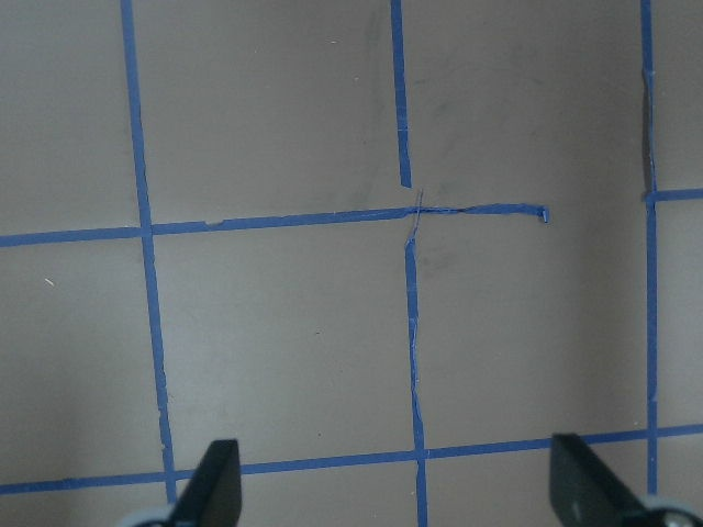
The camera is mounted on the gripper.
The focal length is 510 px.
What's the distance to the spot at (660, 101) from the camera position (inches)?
about 19.1 inches

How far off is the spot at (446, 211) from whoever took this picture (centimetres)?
about 48.7 centimetres

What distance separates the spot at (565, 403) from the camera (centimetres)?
about 51.3 centimetres

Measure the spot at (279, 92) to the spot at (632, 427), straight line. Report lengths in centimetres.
about 48.2 centimetres

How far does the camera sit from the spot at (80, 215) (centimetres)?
about 46.9 centimetres

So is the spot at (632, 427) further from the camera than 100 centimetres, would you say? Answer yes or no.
no

